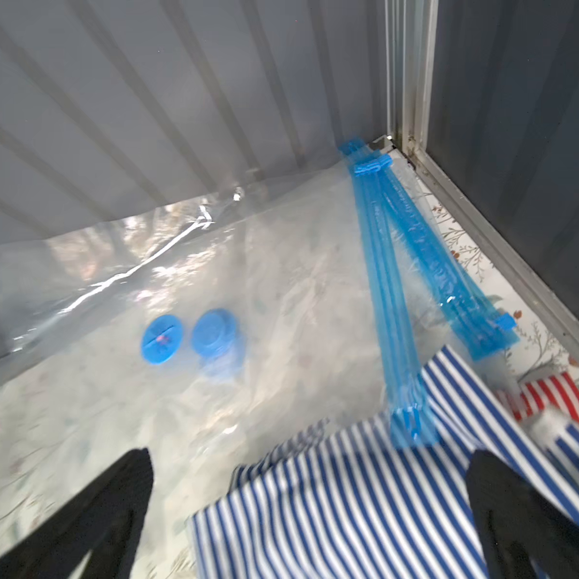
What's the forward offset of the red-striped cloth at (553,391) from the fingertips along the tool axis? 0.138 m
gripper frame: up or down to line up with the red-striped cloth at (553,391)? down
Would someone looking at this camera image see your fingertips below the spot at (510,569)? no
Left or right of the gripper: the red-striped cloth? right
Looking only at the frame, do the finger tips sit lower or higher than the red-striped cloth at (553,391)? lower
